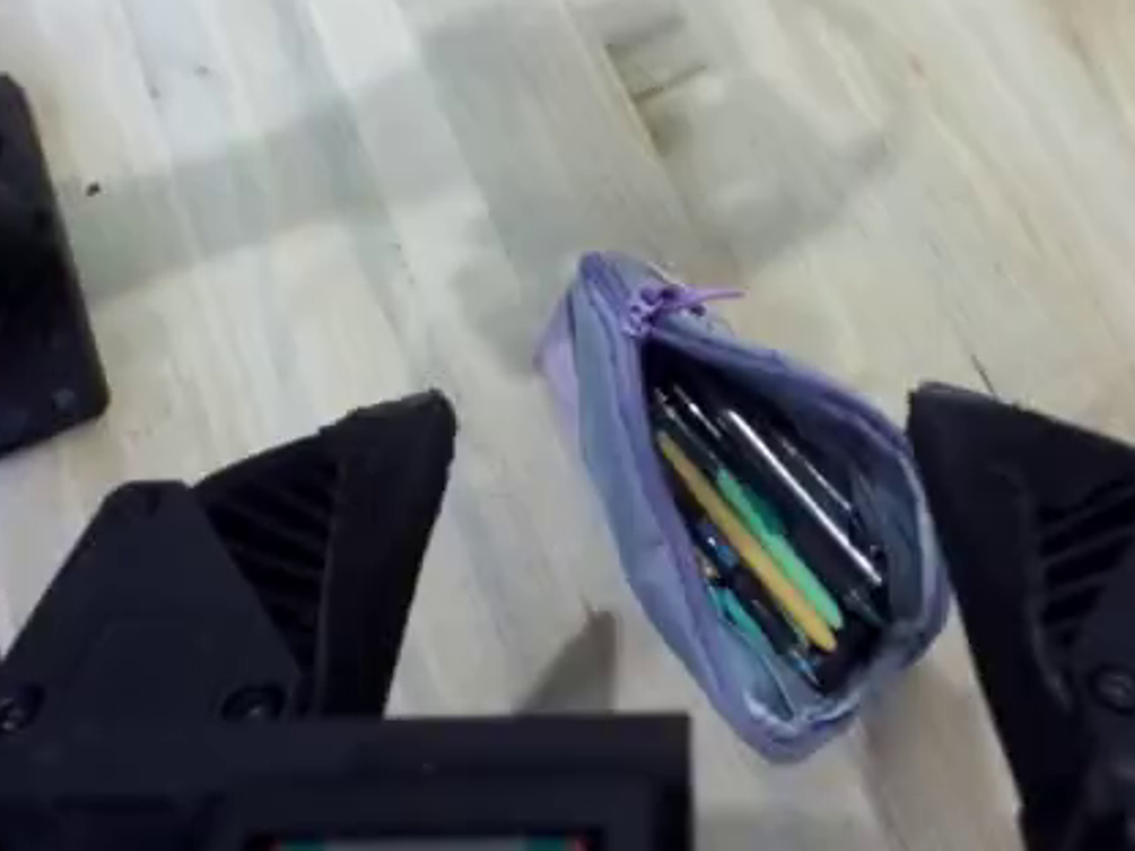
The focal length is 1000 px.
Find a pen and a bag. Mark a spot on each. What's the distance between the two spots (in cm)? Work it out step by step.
Pen: at (702, 492), depth ≈ 41.4 cm
Bag: at (642, 355), depth ≈ 38.5 cm
Offset in the image plane ≈ 6.2 cm
Depth offset = 41.4 - 38.5 = 2.9 cm
Straight-line distance = sqrt(offset in the image plane^2 + depth offset^2) = sqrt(6.2^2 + 2.9^2) = 6.8 cm
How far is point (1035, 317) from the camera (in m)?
0.480
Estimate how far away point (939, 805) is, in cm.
40.8
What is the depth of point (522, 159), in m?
0.512
